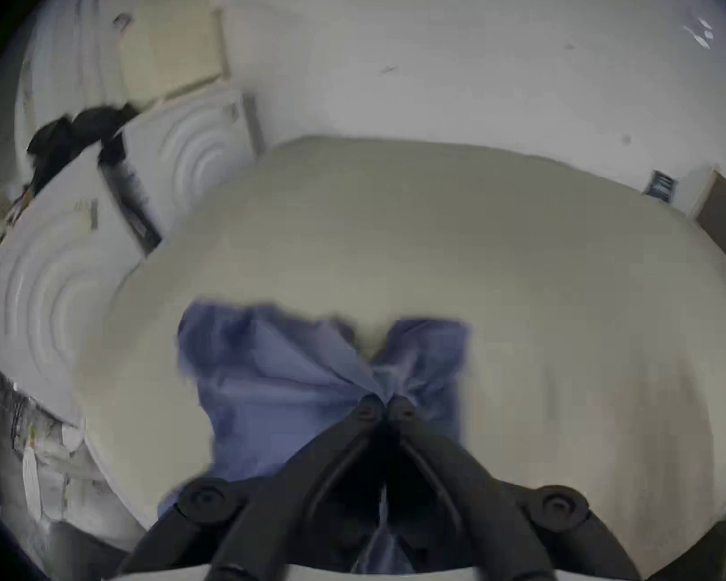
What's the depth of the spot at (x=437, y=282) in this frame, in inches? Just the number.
13.2
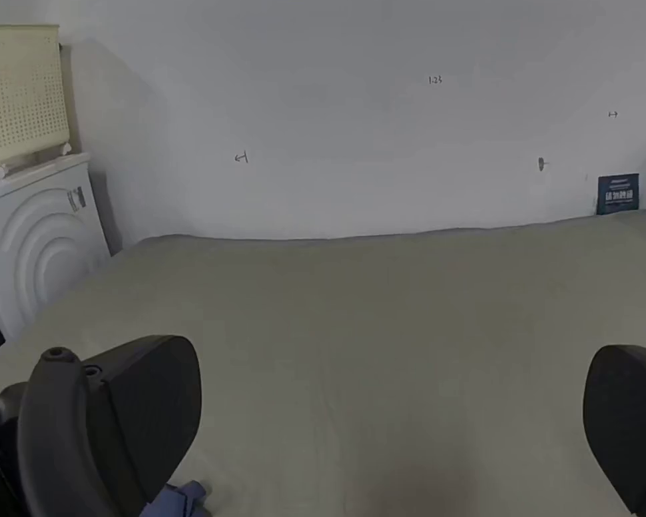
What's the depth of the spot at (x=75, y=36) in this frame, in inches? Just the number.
44.0
